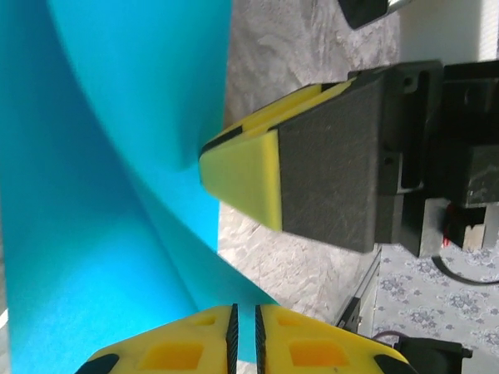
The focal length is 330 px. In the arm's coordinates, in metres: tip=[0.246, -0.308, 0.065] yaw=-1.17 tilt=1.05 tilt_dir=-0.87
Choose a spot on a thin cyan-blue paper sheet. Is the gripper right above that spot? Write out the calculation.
Thin cyan-blue paper sheet: at (109, 87)
Where the gripper would land: (122, 281)
Error right in the image ≈ -0.001 m
Error up in the image ≈ 0.069 m
Image right, in the arm's axes = (cos(yaw), sin(yaw)) = (cos(-1.17), sin(-1.17)) = (0.390, -0.921)
Image up, in the arm's axes = (-sin(yaw), cos(yaw)) = (0.921, 0.390)
Move = error right * image right + error up * image up = -0.001 * (0.390, -0.921) + 0.069 * (0.921, 0.390) = (0.063, 0.028) m
New position = tip + move = (0.246, -0.308) + (0.063, 0.028) = (0.309, -0.280) m
Length of the move = sqrt(0.063^2 + 0.028^2) = 0.069 m
Lined up (within 0.02 m)? 0.069 >= 0.02, so no
